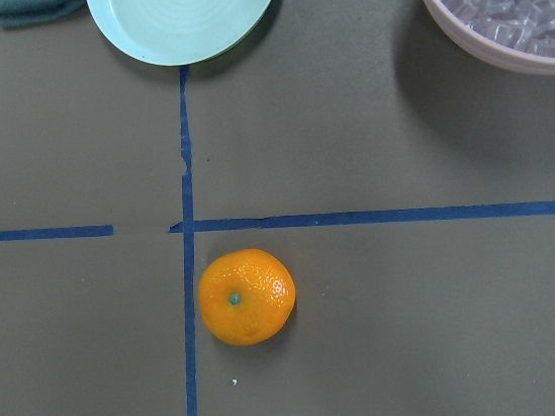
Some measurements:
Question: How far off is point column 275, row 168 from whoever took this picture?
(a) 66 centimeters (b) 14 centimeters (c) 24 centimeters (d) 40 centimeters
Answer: (d)

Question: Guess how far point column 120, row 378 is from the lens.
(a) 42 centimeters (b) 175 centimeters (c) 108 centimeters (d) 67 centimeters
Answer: (a)

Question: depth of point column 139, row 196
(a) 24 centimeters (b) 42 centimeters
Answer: (b)

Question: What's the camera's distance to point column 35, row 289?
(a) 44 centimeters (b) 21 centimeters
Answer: (a)

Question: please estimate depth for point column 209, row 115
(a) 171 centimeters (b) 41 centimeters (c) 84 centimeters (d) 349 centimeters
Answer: (b)

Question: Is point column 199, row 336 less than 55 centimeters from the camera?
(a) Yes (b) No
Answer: (a)

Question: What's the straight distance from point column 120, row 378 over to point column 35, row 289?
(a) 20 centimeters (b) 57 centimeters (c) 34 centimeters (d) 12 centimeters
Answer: (d)

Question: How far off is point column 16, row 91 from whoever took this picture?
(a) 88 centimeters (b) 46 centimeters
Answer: (b)

